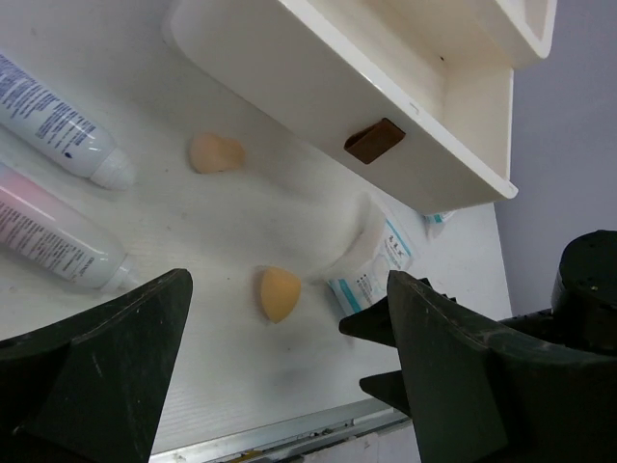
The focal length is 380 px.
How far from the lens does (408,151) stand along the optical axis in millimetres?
257

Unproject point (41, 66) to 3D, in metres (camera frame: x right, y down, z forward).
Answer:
(-0.214, -0.139, 0.308)

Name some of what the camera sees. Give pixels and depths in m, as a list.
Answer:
- pink tube [58,236]: 0.256 m
- paler sponge [214,153]: 0.354 m
- blue-printed tube [53,120]: 0.268 m
- white tabletop [242,222]: 0.397 m
- tan sponge [278,292]: 0.370 m

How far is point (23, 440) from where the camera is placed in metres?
0.066

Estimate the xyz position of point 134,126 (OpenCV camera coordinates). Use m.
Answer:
(-0.154, -0.100, 0.346)

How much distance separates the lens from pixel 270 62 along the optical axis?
211mm

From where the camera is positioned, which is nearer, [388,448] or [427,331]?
[427,331]

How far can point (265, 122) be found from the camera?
0.442 metres

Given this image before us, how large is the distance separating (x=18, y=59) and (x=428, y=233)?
542mm

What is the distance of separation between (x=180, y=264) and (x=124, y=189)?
8.4 cm

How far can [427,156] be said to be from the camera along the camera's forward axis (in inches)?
10.13

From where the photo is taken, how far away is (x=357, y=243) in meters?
0.480

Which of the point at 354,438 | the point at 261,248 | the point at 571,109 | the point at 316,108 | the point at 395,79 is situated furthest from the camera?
the point at 571,109

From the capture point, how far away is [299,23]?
184mm

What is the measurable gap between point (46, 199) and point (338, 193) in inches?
12.85

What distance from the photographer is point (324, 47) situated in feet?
0.636

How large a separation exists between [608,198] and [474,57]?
509 millimetres

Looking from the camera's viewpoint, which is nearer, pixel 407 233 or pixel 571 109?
pixel 407 233
